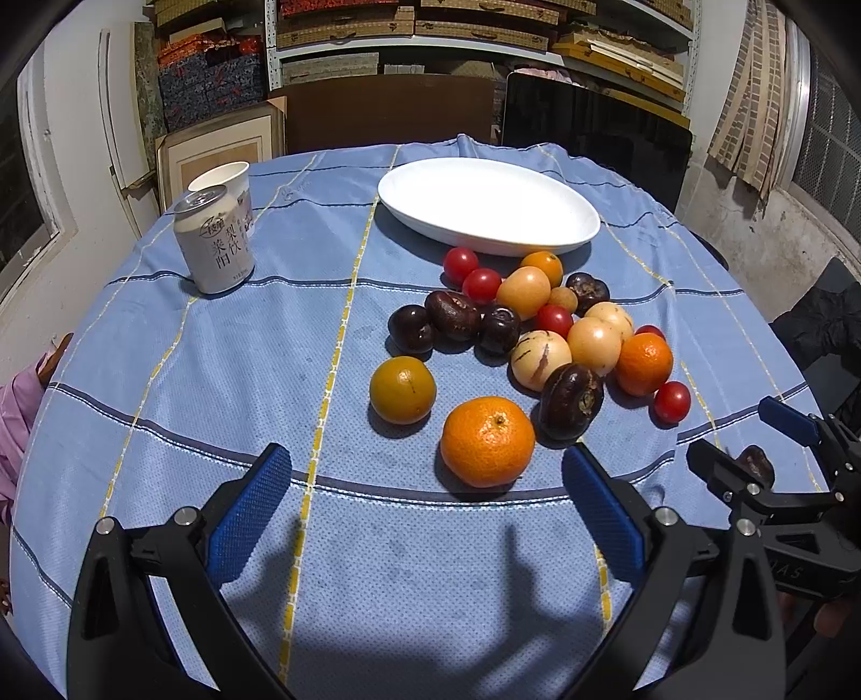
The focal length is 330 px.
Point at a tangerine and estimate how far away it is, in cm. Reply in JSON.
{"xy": [487, 442], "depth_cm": 14.5}
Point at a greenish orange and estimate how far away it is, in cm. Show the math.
Location: (402, 390)
Opposite edges: (403, 355), (403, 425)
Apparent span = 425 - 355 = 70 px
Actual span ≈ 3.7 cm
Depth = focal length × actual span / apparent span = 330 × 3.7 / 70 = 17.4 cm
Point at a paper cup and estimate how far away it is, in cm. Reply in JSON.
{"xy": [224, 175], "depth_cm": 27.3}
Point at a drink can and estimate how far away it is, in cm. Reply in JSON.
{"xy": [216, 240], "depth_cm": 22.5}
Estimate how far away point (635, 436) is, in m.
0.187
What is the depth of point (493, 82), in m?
0.955
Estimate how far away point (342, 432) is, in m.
0.185
